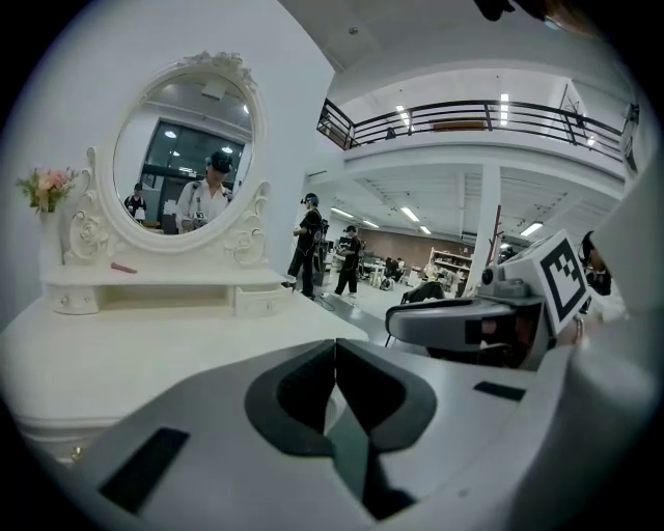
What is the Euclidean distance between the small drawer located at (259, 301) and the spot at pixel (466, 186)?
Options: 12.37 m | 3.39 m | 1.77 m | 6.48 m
3.39 m

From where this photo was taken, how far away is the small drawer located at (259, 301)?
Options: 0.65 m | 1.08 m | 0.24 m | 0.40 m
0.40 m

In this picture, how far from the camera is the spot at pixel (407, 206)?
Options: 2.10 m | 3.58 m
3.58 m

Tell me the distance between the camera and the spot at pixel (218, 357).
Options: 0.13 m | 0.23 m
0.23 m

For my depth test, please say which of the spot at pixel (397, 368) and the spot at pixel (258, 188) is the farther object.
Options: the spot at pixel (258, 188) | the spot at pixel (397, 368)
the spot at pixel (258, 188)

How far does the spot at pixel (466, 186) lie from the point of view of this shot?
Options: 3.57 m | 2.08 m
2.08 m

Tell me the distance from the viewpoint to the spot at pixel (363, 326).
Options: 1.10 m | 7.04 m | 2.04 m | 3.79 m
2.04 m

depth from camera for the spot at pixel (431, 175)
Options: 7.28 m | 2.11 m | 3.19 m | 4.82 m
2.11 m

